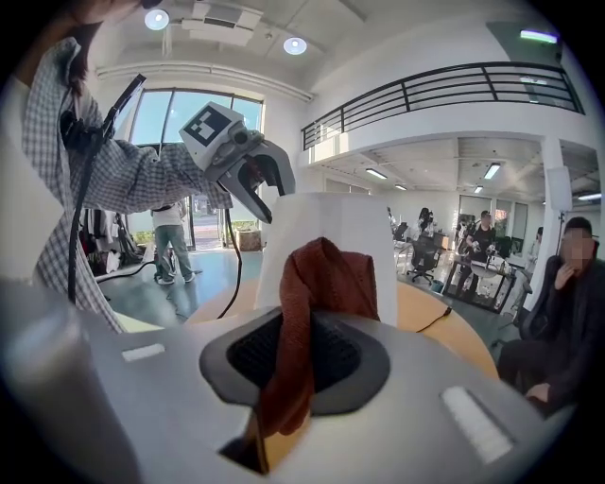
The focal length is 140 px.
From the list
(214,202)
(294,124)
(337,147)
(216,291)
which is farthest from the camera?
(294,124)

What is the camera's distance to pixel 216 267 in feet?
7.779

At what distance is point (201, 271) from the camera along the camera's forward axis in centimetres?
216.4

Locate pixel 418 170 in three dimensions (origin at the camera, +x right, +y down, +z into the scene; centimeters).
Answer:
(323.8, -185.7, 305.6)

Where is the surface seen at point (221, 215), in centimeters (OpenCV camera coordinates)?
(-205.8, -58.9, 339.0)

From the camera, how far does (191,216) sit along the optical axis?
2960mm

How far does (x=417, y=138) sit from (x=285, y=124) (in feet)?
10.864

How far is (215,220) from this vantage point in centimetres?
343.2

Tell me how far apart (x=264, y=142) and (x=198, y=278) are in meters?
2.513

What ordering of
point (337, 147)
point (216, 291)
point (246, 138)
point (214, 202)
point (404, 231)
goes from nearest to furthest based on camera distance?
point (246, 138) < point (214, 202) < point (216, 291) < point (337, 147) < point (404, 231)

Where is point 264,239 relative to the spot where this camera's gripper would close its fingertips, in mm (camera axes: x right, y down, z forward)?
(-975, -3, 3611)

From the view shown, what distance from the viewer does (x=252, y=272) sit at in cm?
236.8

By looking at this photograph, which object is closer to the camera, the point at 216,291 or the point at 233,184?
the point at 233,184

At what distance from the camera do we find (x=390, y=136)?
1.816m

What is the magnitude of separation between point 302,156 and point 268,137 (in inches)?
40.99

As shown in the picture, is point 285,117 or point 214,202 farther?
point 285,117

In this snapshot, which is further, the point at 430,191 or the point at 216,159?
the point at 430,191

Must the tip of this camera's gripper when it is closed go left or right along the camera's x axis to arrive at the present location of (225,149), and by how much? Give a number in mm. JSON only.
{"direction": "left", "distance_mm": 96}

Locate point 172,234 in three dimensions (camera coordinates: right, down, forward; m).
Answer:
(-1.751, -0.039, 1.551)

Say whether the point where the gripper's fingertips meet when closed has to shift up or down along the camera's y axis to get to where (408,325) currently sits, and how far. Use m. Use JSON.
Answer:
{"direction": "down", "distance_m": 0.231}

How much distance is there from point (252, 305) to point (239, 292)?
0.116 meters

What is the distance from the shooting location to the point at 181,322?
1.072 meters

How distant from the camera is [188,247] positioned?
3.001 metres

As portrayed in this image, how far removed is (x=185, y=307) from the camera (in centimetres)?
129.2

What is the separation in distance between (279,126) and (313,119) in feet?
3.209

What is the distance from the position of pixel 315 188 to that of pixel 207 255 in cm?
355.6

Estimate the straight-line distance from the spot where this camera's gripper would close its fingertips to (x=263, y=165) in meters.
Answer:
0.194
